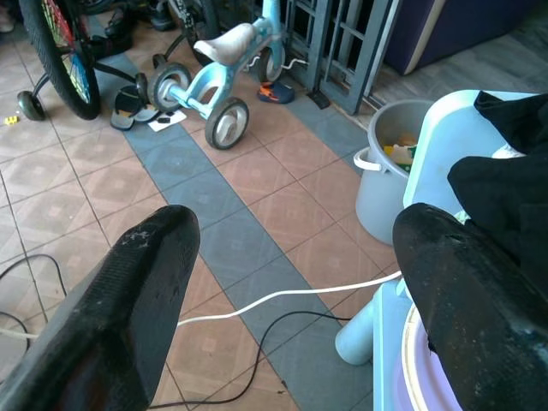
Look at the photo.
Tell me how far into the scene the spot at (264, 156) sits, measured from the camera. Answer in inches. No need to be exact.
46 inches
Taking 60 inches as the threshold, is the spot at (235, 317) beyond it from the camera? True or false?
false
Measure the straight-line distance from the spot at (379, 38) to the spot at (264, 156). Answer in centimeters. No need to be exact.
51 centimeters
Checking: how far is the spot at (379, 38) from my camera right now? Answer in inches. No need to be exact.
43 inches
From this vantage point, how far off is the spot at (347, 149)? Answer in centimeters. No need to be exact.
119 centimeters
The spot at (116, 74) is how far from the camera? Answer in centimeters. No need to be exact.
122 centimeters
